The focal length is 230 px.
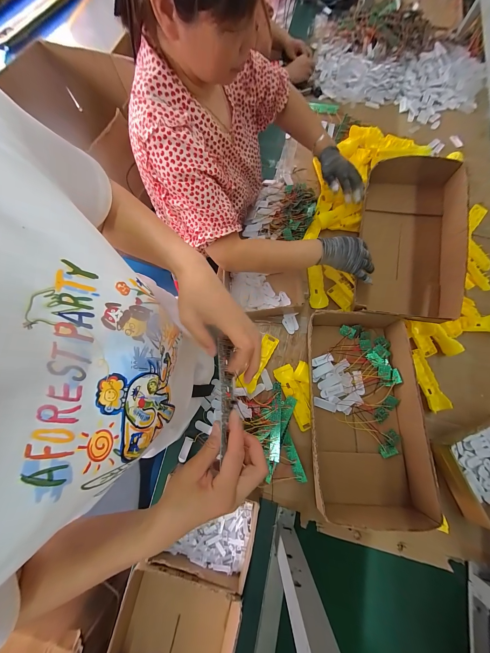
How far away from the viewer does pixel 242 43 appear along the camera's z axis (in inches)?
14.13

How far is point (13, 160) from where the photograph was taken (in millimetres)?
155

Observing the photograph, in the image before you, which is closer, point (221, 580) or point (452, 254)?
point (221, 580)

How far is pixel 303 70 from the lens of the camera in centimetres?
91.1

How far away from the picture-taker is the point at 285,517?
0.524 meters

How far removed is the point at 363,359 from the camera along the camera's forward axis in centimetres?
57.0

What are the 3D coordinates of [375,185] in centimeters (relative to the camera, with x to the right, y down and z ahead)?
(37.6, -40.7, 66.0)

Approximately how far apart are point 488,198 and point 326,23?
1.074m

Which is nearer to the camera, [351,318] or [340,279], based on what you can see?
[351,318]

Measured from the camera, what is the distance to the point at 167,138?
395mm

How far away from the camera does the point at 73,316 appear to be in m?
0.187

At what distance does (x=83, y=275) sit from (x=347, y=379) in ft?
1.818

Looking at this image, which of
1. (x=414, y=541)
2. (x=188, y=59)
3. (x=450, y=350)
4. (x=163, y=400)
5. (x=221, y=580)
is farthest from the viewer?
(x=450, y=350)

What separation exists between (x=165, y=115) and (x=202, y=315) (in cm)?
37.8

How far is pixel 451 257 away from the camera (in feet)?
1.869

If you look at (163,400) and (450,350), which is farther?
(450,350)

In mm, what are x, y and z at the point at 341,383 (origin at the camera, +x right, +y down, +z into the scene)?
(229, 136, 545)

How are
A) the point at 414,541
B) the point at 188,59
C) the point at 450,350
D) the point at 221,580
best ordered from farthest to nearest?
the point at 450,350
the point at 414,541
the point at 221,580
the point at 188,59

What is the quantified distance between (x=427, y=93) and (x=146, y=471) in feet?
5.713

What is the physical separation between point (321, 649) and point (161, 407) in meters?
0.341

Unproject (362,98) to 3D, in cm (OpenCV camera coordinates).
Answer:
(44.9, -87.5, 87.9)

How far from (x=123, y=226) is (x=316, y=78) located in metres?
1.164

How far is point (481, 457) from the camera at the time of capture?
0.543m
